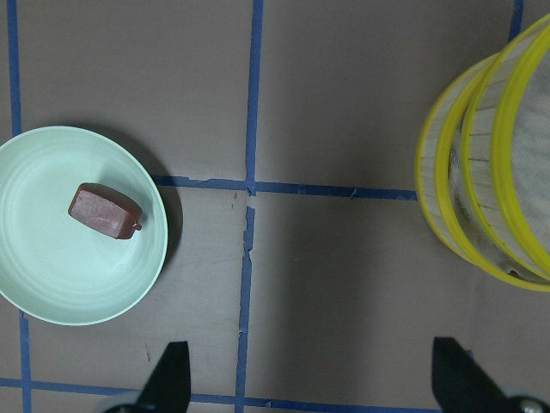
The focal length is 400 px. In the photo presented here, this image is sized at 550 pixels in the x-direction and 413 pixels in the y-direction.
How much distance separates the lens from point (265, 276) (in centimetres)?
42.3

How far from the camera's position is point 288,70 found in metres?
0.39

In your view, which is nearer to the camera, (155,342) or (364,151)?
(364,151)

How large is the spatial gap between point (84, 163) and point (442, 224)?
35.2 centimetres

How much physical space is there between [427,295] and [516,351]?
11.7 centimetres

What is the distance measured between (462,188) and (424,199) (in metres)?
0.07

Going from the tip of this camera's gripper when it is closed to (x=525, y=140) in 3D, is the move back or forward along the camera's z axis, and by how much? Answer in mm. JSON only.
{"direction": "forward", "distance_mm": 134}

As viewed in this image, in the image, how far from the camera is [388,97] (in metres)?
0.39

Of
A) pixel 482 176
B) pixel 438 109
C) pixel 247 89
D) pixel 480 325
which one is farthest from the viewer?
pixel 480 325

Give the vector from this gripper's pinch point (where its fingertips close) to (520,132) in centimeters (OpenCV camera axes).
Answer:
(16.7, -11.3, 13.4)

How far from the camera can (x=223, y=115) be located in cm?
40.0

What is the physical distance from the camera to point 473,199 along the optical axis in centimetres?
30.1

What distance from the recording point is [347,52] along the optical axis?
388mm

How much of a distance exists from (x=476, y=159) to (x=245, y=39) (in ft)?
0.79

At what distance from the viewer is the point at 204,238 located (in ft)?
1.37

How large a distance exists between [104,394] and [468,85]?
0.49m

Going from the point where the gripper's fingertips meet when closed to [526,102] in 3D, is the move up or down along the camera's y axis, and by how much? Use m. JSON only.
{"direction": "up", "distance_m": 0.134}

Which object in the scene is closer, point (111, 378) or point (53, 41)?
point (53, 41)

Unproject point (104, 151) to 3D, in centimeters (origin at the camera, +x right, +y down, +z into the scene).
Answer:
(-17.1, -5.6, 39.3)

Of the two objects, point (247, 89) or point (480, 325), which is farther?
point (480, 325)

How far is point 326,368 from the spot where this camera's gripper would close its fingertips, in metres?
0.30

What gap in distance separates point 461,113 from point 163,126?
0.906 ft

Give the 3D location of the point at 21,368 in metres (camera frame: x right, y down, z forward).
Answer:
(-0.289, 0.181, 0.447)

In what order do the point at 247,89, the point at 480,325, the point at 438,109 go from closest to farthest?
1. the point at 438,109
2. the point at 247,89
3. the point at 480,325

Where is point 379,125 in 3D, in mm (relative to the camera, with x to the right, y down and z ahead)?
(102, -83, 397)

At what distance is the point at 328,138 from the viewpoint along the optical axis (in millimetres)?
400

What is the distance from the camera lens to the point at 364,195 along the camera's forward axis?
0.41 m
